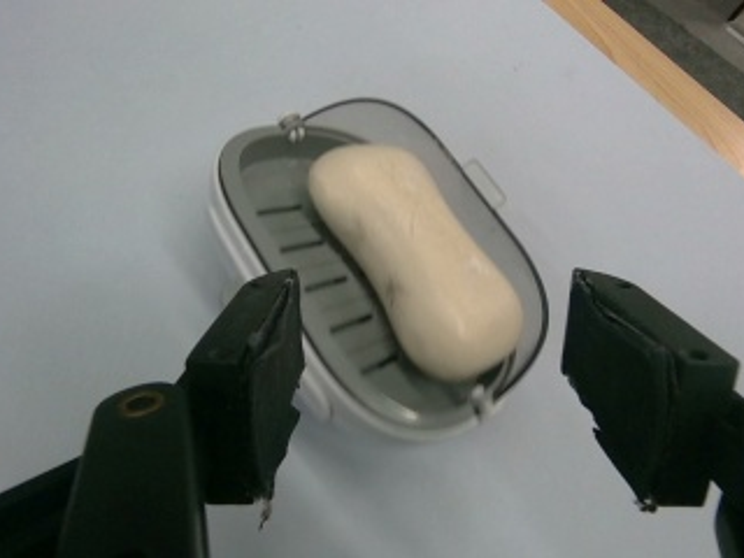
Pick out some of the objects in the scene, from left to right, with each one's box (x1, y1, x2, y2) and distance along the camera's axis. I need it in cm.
gray soap dish: [212, 100, 546, 439]; 14.7 cm
white soap bar: [309, 144, 523, 381]; 15.5 cm

